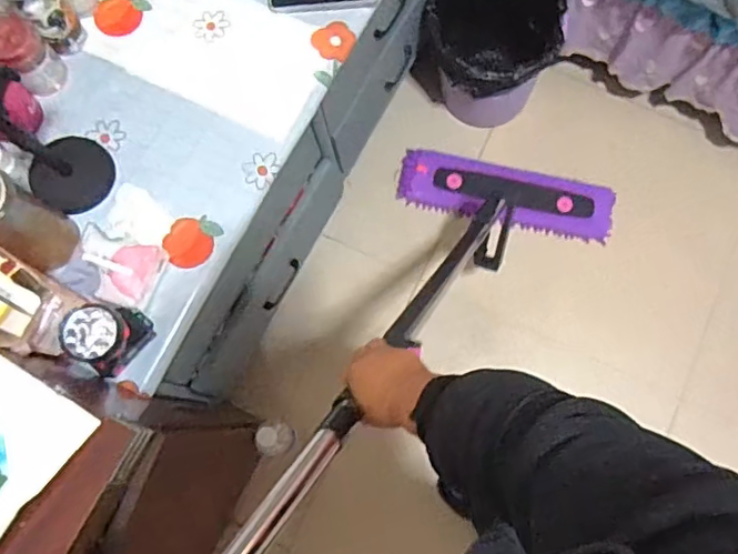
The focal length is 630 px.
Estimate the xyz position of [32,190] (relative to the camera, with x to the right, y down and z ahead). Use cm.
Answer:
(-46.0, -11.9, 92.5)

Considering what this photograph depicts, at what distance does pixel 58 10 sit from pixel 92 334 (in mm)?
461

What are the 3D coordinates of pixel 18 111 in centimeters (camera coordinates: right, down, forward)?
(-48.7, -23.2, 94.4)

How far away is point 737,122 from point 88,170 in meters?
1.269

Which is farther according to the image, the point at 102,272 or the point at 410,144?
the point at 410,144

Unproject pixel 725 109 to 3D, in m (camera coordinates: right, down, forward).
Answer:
(0.769, -0.362, 1.283)

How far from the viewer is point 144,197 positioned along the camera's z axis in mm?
927

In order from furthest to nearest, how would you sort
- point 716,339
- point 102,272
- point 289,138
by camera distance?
point 716,339 > point 289,138 > point 102,272

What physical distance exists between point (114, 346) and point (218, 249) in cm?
19.3

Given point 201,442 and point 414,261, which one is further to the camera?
point 414,261

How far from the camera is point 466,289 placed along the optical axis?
1319mm

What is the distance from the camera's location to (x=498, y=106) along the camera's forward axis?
140.4cm

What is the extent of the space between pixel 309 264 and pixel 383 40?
0.486m

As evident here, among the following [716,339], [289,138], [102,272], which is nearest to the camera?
[102,272]

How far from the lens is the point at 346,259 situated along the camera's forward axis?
1.382 meters

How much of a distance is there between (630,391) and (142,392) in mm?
989

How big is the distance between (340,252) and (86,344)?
2.117 ft

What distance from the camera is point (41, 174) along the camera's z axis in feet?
3.073

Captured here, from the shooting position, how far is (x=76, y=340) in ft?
2.688

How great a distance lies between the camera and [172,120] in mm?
968

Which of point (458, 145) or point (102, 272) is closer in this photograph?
point (102, 272)

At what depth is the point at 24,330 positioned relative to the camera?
0.756 meters

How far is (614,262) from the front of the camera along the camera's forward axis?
137.8 cm
